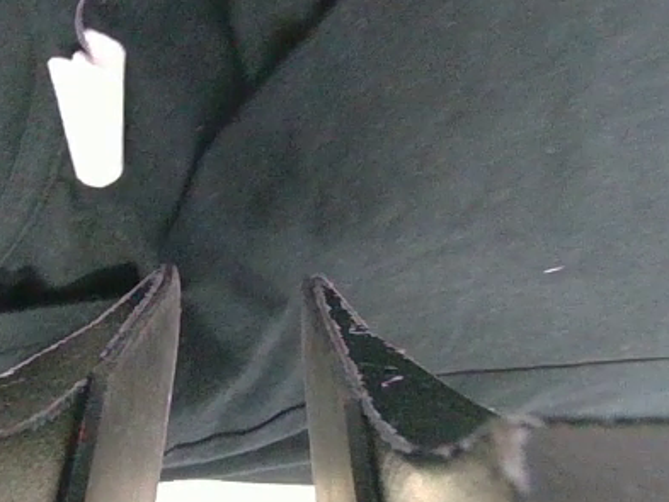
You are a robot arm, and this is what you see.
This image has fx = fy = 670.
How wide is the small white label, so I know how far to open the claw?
12 mm.
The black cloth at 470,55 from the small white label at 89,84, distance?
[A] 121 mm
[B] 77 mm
B
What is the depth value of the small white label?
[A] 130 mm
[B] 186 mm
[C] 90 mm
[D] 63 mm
A
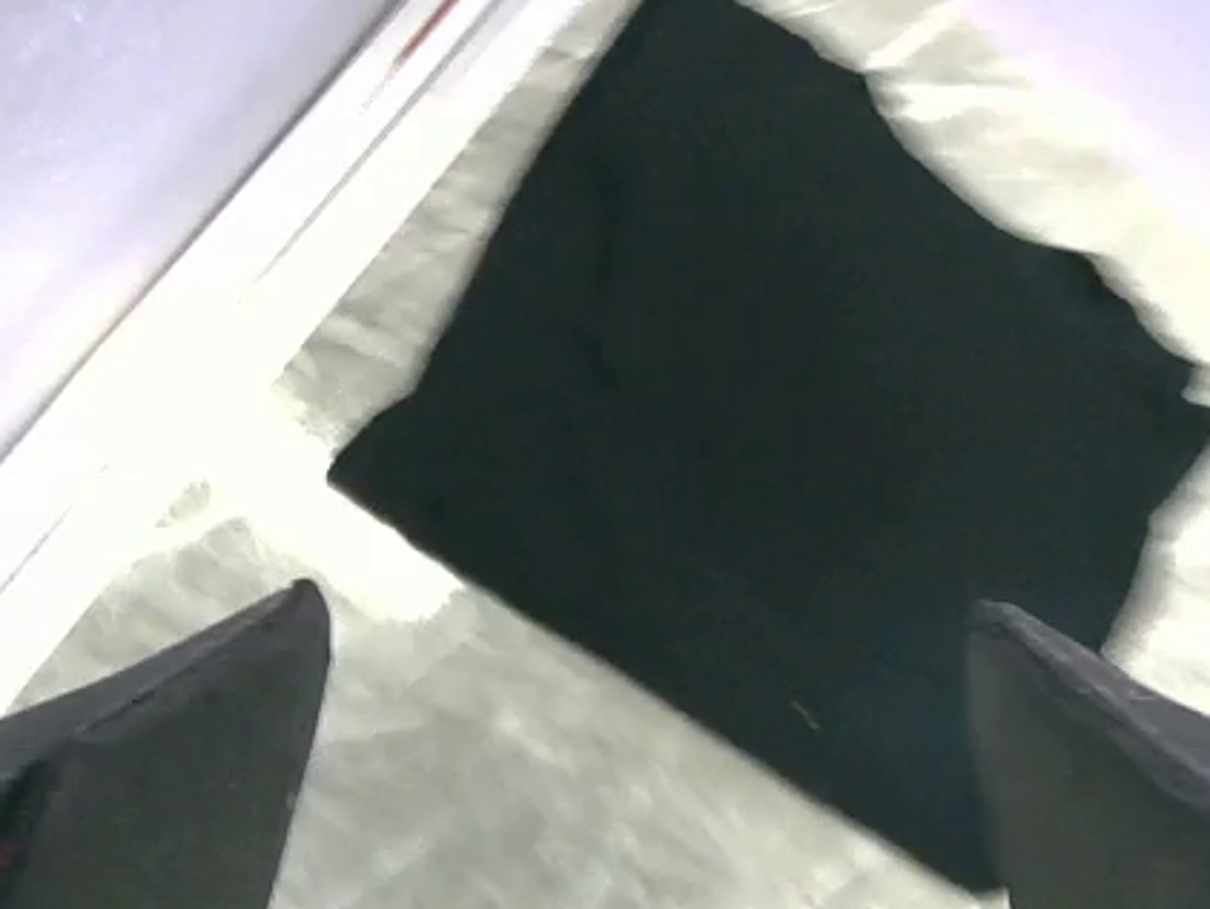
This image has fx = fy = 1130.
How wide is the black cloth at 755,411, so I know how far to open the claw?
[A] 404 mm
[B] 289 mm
B
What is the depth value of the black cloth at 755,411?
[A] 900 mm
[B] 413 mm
B
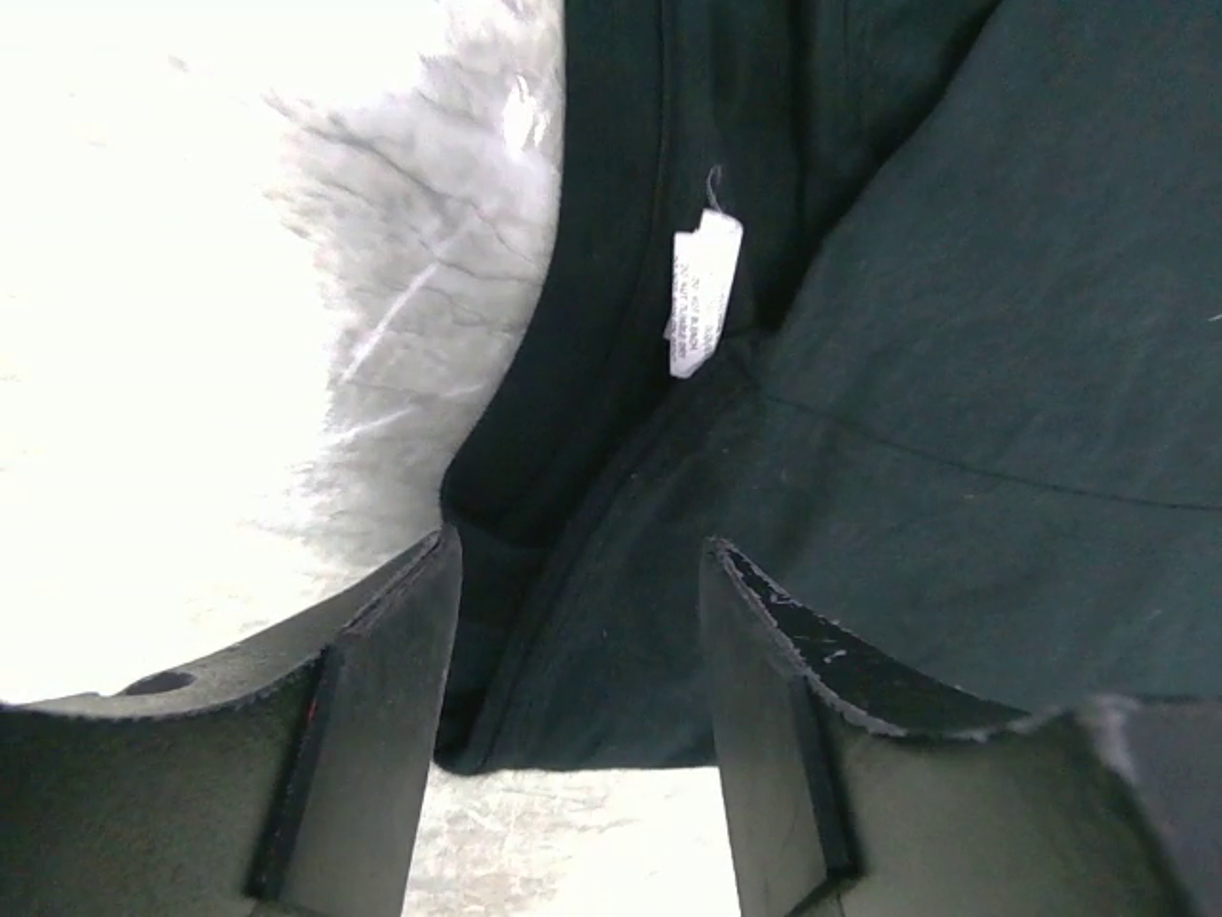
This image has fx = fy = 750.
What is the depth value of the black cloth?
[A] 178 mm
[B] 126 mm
A
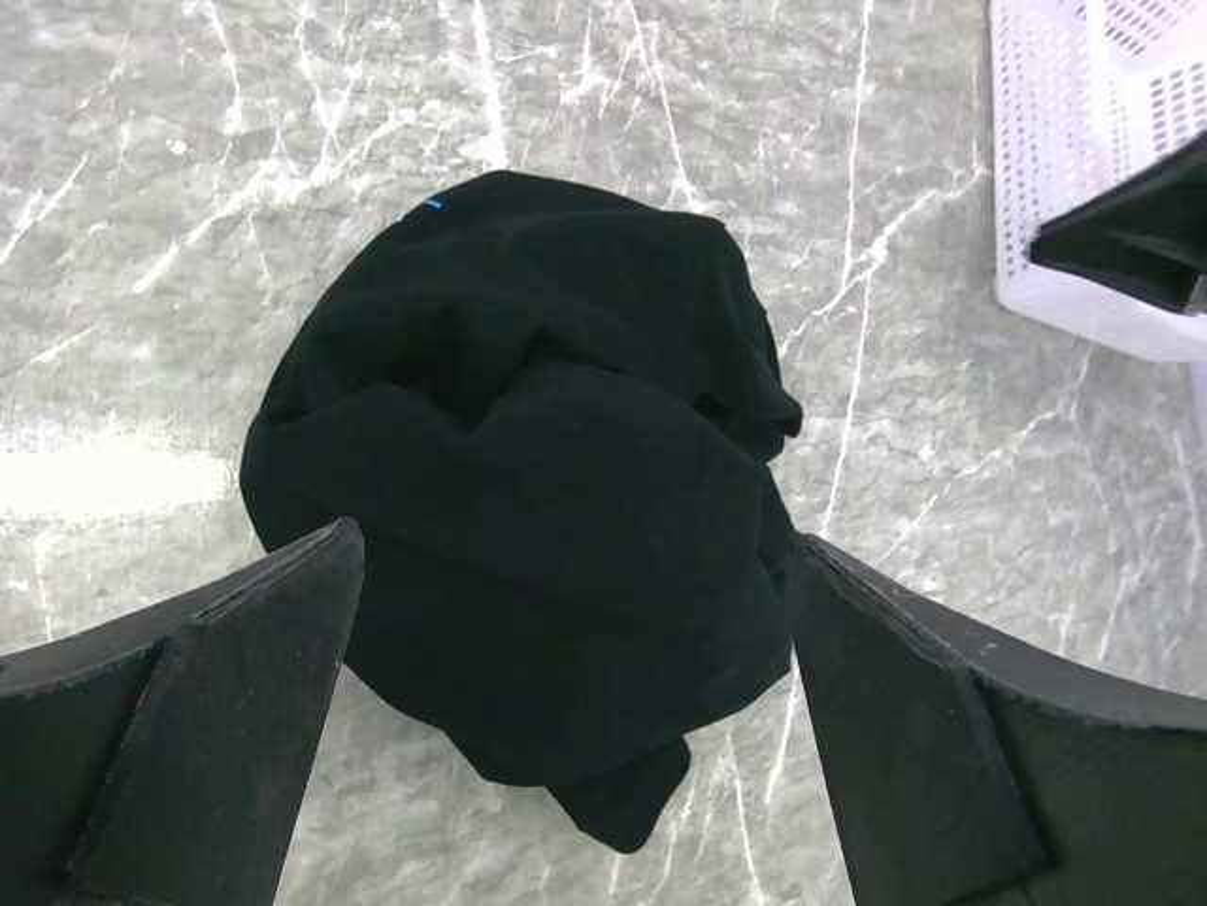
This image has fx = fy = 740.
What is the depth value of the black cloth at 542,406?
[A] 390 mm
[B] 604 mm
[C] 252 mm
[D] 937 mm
C
